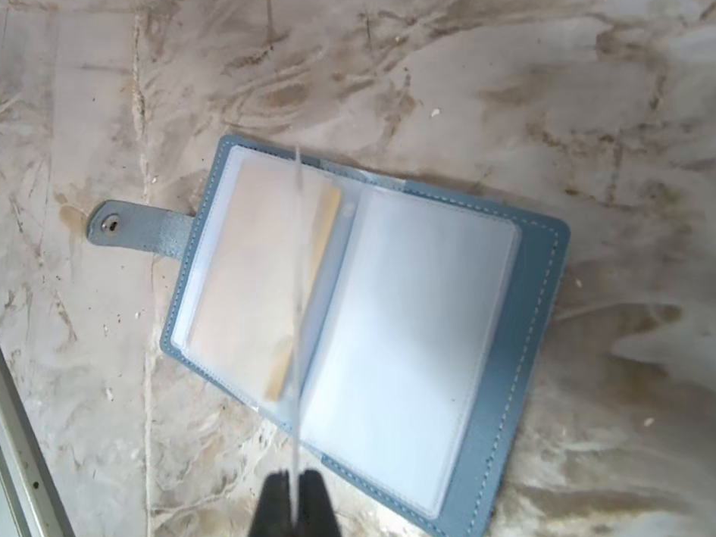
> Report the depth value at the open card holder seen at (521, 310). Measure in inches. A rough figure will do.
about 7 in
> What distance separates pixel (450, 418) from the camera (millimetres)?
about 175 mm
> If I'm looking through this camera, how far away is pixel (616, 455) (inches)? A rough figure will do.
about 7 in
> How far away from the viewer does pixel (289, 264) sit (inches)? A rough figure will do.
about 8 in
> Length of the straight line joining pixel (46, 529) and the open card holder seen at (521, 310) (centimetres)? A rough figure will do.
about 27 cm
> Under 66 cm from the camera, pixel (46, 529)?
yes
